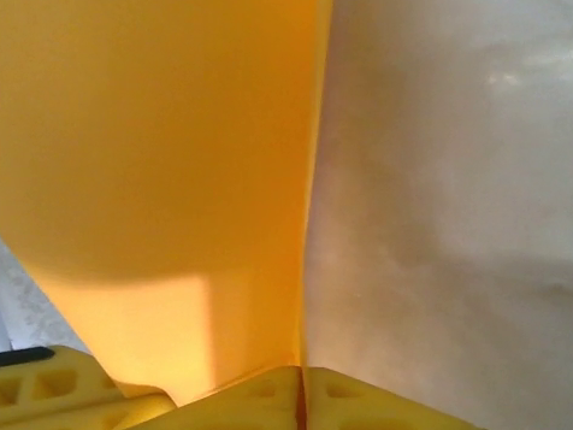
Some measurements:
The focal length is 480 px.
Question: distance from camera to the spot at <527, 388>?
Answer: The depth is 8.3cm.

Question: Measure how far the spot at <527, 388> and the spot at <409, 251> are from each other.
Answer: approx 3.2cm

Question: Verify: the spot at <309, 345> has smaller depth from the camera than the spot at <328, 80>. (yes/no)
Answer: no

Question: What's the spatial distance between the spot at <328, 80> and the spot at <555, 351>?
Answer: Around 6.4cm.

